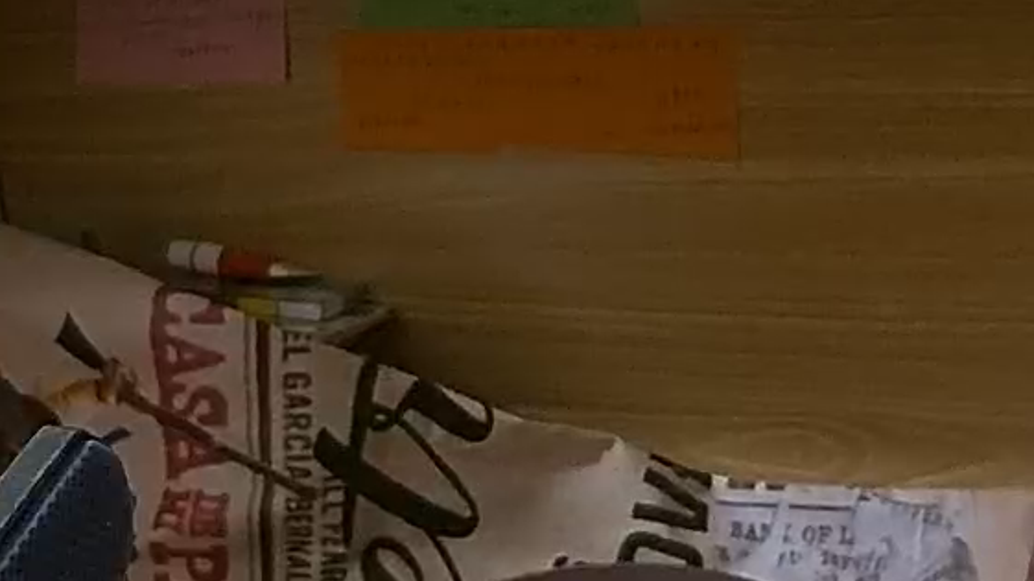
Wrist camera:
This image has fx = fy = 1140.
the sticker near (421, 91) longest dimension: 8.1 inches
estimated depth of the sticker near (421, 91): 22.6 inches
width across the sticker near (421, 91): 2.4 inches
